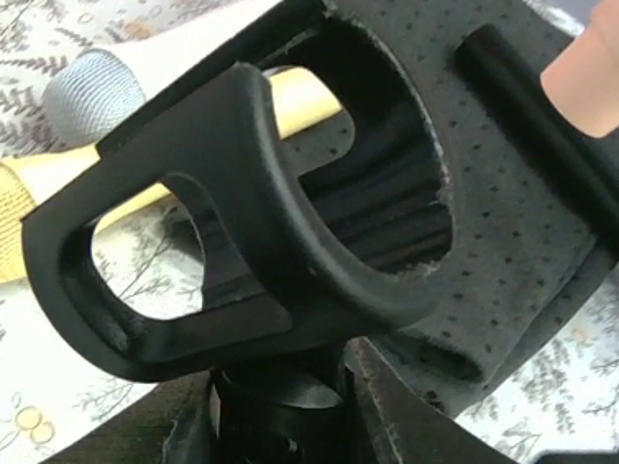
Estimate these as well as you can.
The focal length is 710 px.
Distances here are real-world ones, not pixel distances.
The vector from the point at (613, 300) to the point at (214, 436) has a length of 39.3 cm.
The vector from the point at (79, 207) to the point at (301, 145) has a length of 29.6 cm.
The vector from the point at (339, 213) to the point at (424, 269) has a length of 2.0 cm.
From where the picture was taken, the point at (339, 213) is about 10.5 cm away.
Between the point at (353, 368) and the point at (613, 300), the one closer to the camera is the point at (353, 368).
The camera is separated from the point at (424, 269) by 8.9 cm.
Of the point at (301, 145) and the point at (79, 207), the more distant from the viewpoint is the point at (301, 145).
